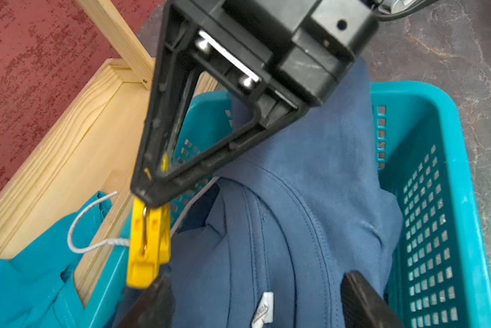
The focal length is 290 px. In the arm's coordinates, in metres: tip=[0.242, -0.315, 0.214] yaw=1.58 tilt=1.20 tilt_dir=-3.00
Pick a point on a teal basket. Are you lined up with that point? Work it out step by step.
Teal basket: at (437, 290)
Where the gripper would land if lowered vertically: (304, 322)
Error right in the image ≈ 0.077 m
Error up in the image ≈ 0.021 m
Image right, in the arm's axes = (cos(yaw), sin(yaw)) = (cos(1.58), sin(1.58)) = (-0.009, 1.000)
Image up, in the arm's axes = (-sin(yaw), cos(yaw)) = (-1.000, -0.009)
Move = error right × image right + error up × image up = 0.077 × (-0.009, 1.000) + 0.021 × (-1.000, -0.009) = (-0.022, 0.077) m
Goal = tip + move = (0.242, -0.315) + (-0.022, 0.077) = (0.220, -0.238) m
Length of the move = √((-0.022)² + 0.077²) = 0.080 m
Lined up (within 0.02 m)? 0.080 ≥ 0.02, so no
